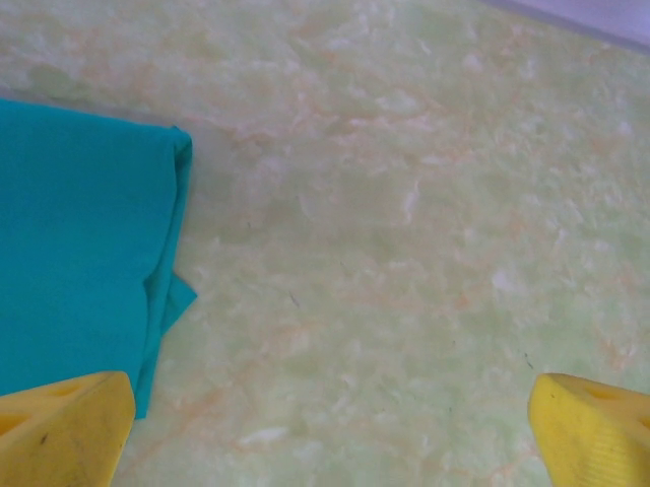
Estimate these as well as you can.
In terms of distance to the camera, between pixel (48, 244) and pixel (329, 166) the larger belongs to pixel (329, 166).
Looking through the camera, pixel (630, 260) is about 36.8 centimeters away.
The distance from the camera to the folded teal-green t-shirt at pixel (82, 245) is 23.1 centimeters.
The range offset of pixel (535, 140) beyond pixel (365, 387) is 10.9 centimeters.
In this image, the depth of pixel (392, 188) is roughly 32.6 centimeters.
